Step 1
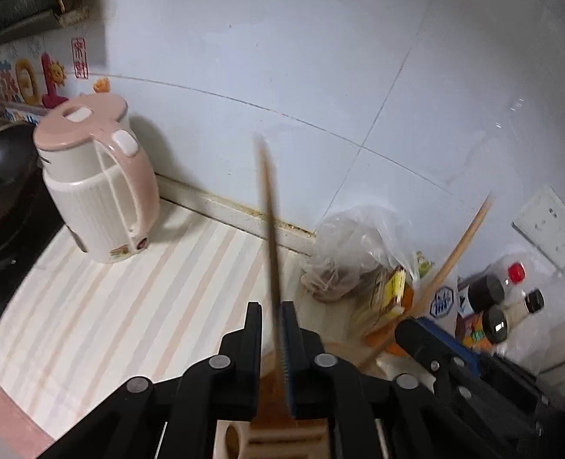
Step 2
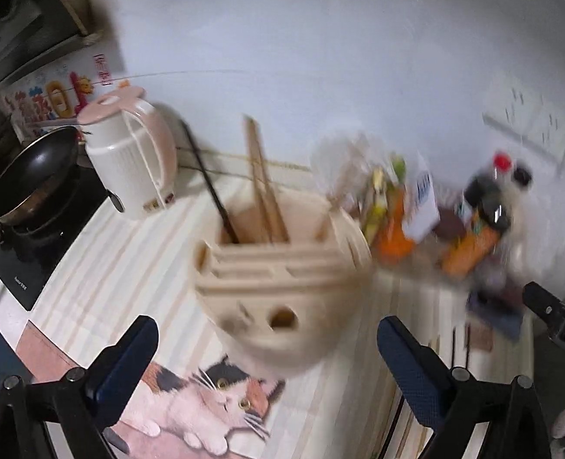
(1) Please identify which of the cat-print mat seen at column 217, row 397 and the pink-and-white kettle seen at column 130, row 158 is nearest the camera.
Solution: the cat-print mat
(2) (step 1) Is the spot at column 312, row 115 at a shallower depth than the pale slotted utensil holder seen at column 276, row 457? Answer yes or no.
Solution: no
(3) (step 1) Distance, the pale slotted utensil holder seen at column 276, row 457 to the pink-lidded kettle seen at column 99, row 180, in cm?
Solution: about 31.9 cm
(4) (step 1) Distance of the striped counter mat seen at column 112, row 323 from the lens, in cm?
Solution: about 30.7 cm
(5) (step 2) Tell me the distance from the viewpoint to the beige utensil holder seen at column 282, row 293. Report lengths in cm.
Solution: about 17.9 cm
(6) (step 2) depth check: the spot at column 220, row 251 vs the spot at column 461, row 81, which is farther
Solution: the spot at column 461, row 81
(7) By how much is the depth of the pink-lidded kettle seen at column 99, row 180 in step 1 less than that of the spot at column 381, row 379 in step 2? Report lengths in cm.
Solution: 5.8 cm
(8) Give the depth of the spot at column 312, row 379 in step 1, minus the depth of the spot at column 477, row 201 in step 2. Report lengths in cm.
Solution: -25.4 cm
